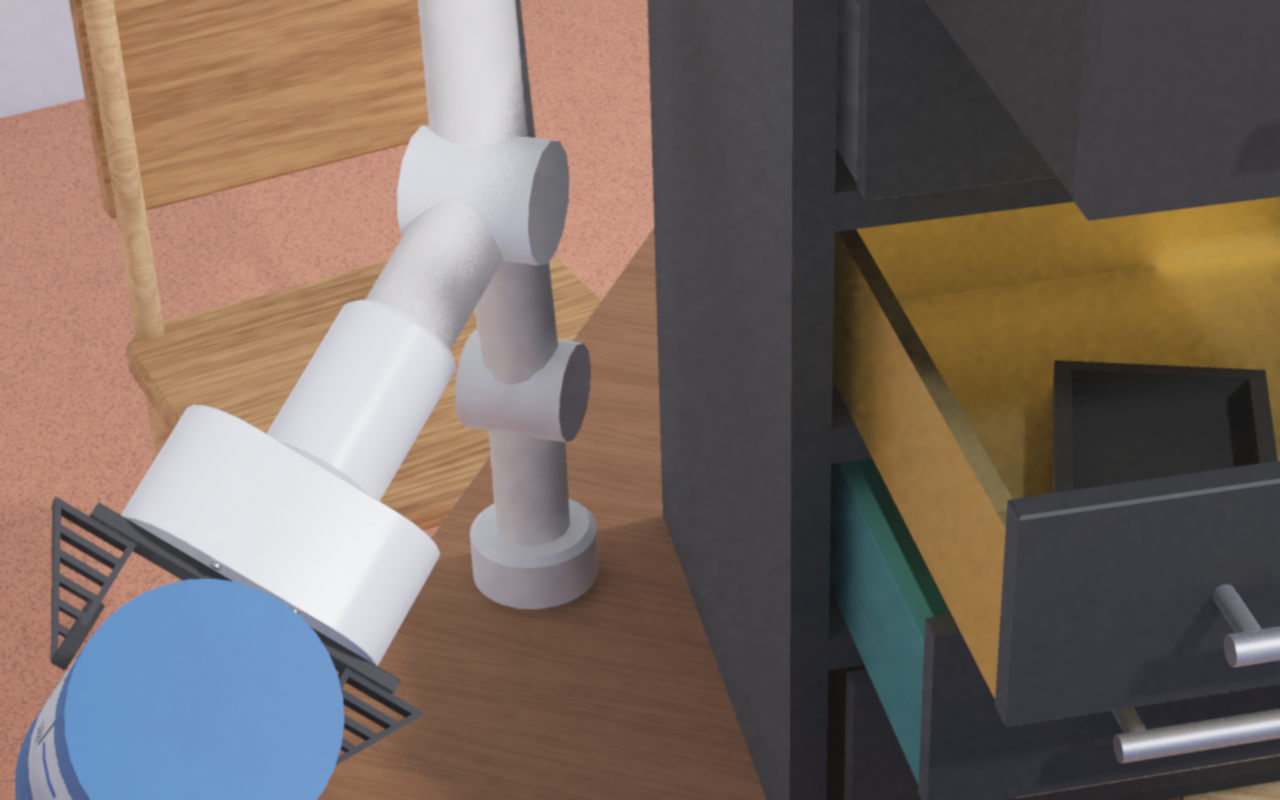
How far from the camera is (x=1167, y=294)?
111.0cm

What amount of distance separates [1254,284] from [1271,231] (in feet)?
0.111

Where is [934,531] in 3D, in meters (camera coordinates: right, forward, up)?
(0.111, 0.933, -0.049)

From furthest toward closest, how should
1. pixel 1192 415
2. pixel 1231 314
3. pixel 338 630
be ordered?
pixel 1231 314 → pixel 1192 415 → pixel 338 630

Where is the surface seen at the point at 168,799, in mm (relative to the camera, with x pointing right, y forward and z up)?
(-147, 775, -125)

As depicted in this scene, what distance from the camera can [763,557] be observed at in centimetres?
112.1

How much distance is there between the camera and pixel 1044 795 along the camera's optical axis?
3.776ft

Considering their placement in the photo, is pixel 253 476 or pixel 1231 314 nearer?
pixel 253 476

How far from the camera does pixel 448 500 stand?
2.146 metres

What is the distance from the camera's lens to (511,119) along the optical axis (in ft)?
3.313

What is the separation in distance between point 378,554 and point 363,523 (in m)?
0.013

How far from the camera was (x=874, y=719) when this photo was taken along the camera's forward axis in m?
1.105

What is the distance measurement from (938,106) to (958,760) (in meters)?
0.257

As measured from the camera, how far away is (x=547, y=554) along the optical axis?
1311 millimetres

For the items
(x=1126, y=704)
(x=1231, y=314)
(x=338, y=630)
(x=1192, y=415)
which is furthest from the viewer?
(x=1231, y=314)

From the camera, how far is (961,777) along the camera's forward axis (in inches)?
38.84

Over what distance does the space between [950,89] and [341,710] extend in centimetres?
33.9

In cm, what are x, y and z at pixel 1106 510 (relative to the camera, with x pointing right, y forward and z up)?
(15.5, 82.3, -3.7)

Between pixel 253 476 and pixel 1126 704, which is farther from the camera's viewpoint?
pixel 253 476

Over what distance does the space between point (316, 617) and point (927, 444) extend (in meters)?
0.238

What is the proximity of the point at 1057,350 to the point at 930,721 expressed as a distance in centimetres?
19.2

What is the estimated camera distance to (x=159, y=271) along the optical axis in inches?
135.18

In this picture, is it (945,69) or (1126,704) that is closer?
(1126,704)
